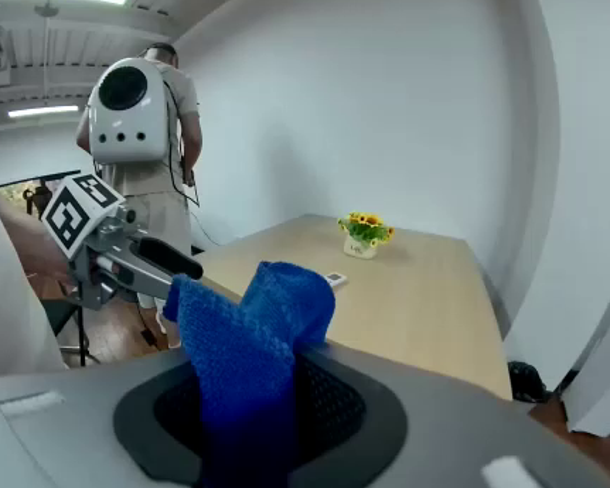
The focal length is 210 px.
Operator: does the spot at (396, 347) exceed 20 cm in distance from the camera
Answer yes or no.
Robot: yes
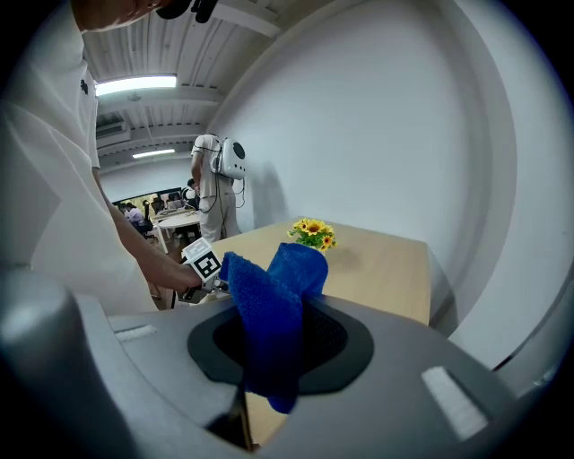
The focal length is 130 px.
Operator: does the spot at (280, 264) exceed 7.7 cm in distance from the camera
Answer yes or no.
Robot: yes
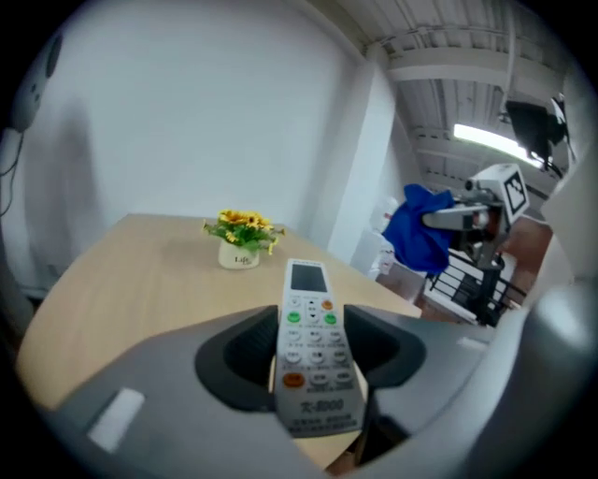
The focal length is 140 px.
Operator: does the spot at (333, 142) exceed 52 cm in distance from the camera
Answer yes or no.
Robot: yes
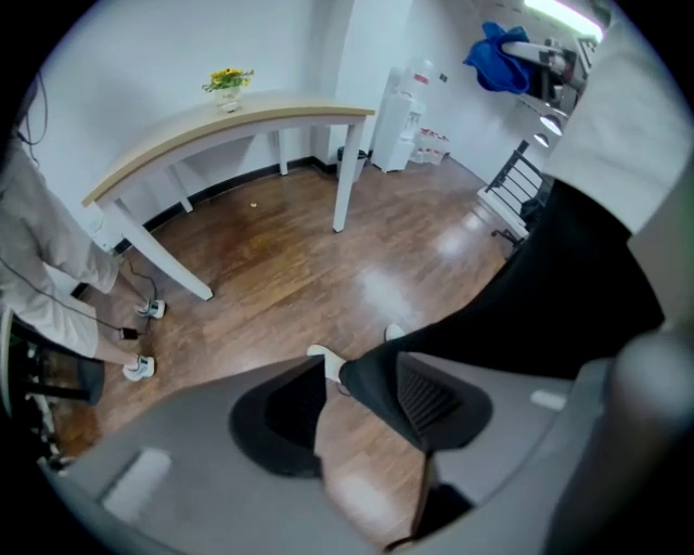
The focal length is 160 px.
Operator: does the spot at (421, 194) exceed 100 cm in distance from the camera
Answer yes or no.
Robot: yes
